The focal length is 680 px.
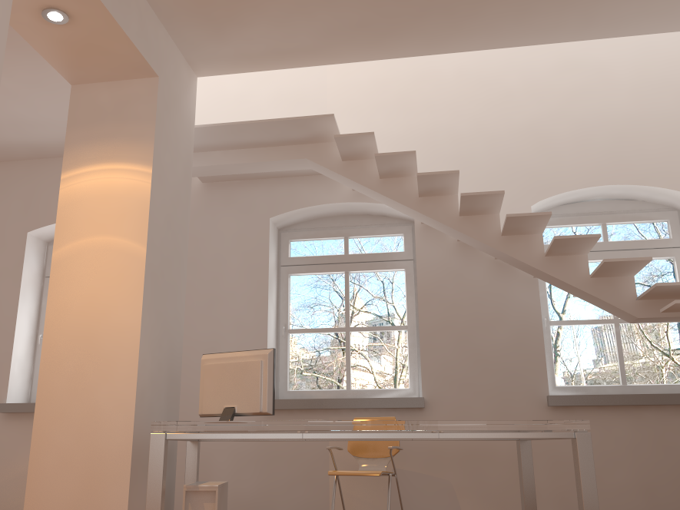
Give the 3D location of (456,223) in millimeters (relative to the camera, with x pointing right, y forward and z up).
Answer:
(890, 5224, 238)

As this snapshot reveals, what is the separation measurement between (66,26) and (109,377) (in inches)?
81.8

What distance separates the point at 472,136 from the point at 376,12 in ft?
6.34

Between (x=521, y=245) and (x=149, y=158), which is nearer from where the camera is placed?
(x=149, y=158)

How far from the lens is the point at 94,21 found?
3.89 metres

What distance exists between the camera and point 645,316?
4.85 meters

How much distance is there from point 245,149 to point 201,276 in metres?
1.26

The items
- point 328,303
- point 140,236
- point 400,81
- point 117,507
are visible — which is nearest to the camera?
point 117,507

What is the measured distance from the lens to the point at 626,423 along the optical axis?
5308mm

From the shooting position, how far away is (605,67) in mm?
6114

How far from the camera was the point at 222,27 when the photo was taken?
4.64 m

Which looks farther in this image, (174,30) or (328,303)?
(328,303)

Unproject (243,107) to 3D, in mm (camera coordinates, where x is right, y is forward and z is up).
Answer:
(-927, 6530, 1419)

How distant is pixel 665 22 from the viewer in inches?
185

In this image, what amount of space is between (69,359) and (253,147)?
7.79ft

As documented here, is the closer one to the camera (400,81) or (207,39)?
(207,39)

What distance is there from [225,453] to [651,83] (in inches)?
191

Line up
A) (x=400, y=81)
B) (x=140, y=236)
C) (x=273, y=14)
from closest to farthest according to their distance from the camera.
(x=140, y=236)
(x=273, y=14)
(x=400, y=81)

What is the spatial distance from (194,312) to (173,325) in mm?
1508

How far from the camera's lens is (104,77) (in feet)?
14.7

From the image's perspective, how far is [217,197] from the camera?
6.31 m

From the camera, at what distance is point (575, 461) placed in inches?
138

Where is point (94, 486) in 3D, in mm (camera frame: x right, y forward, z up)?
(-1383, 3818, -1307)
